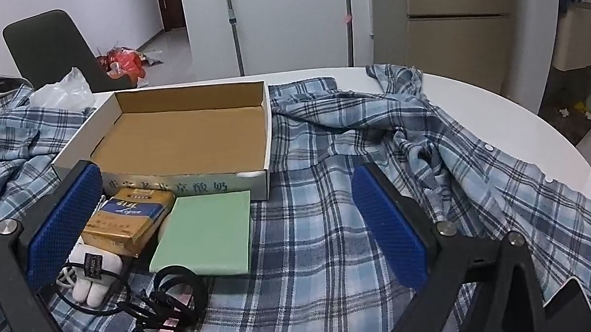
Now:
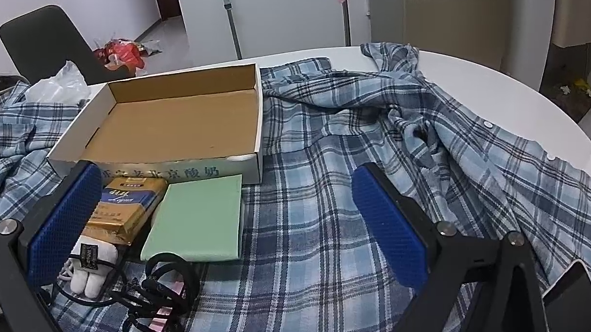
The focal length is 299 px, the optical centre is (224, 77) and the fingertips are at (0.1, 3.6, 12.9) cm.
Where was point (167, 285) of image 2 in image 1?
[175, 297]
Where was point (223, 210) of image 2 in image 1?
[232, 225]
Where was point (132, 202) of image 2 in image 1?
[140, 214]
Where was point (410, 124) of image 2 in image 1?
[414, 146]
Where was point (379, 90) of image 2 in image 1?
[385, 112]
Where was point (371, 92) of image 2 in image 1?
[378, 113]
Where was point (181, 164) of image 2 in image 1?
[191, 178]
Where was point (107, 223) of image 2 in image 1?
[114, 235]
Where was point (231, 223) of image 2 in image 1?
[240, 239]
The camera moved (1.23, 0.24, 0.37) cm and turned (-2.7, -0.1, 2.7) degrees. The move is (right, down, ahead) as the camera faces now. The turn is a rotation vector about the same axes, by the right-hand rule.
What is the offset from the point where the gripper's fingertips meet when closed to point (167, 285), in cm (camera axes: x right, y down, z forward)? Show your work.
Match in image 1: (175, 297)
Lens distortion: too large to triangulate
Depth ≈ 18.2 cm
Right of the camera ≈ -4.3 cm
Down from the camera ≈ 15.7 cm
From the fingertips = (right, down, depth) - fingertips = (-4.3, 15.7, 18.2) - (0.1, 3.6, 12.9) = (-4.4, 12.1, 5.3) cm
Between the fingers? no
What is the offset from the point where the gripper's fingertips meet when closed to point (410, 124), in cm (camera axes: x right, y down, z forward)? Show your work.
Match in image 1: (414, 146)
Lens distortion: too large to triangulate
Depth ≈ 23.2 cm
Right of the camera ≈ 17.0 cm
Down from the camera ≈ 4.3 cm
From the fingertips = (right, down, depth) - fingertips = (17.0, 4.3, 23.2) - (0.1, 3.6, 12.9) = (16.9, 0.7, 10.3) cm
Between the fingers? no
